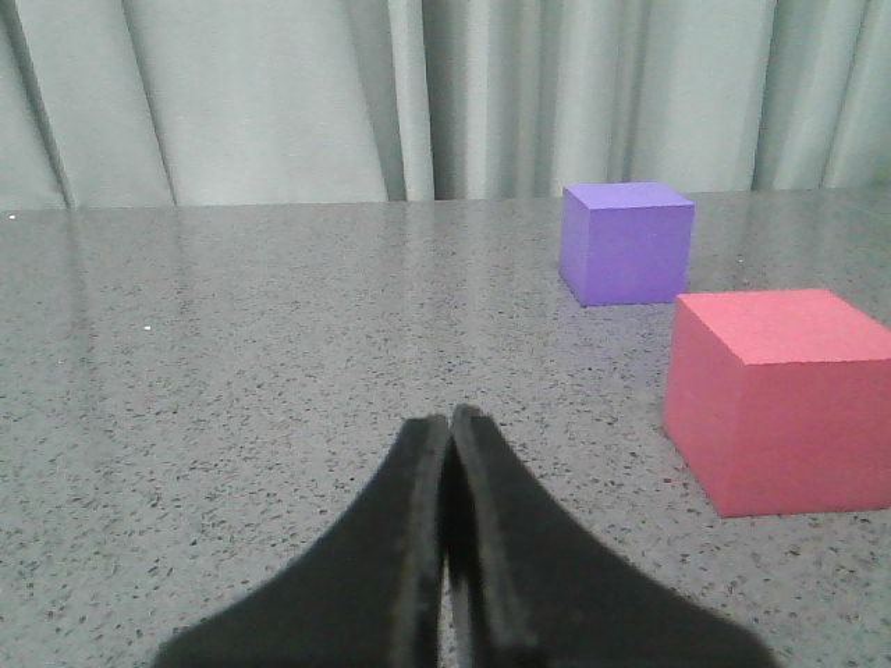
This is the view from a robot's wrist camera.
The purple cube near column 627, row 230 measures 8 centimetres across.
The direct distance between the purple cube near column 627, row 230 and the pink-red cube near column 777, row 400 works out to 18 centimetres.
Between the purple cube near column 627, row 230 and the pink-red cube near column 777, row 400, the greater distance from the camera belongs to the purple cube.
